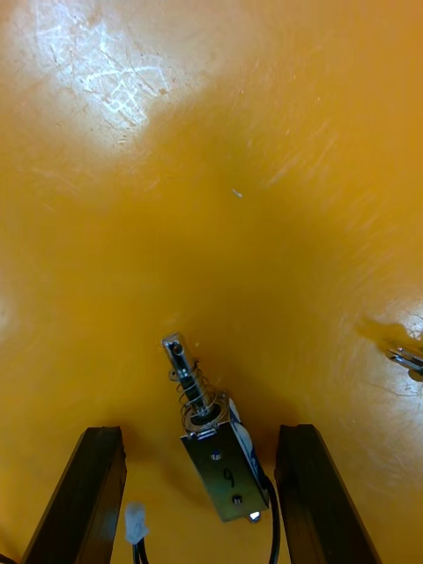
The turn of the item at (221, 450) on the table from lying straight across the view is 67 deg.
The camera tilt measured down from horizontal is 73 deg.
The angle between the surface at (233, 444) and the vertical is 87 deg.
